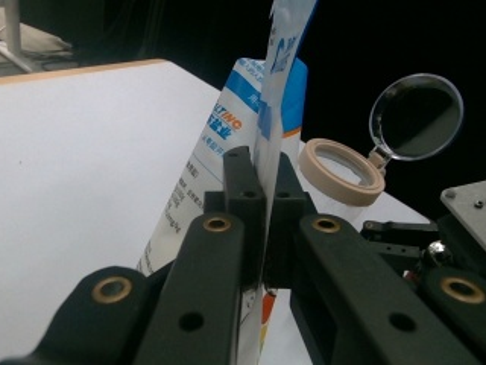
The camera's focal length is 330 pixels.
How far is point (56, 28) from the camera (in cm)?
170.7
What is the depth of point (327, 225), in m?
0.08
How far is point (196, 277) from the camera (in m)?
0.06
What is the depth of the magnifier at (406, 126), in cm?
28.4
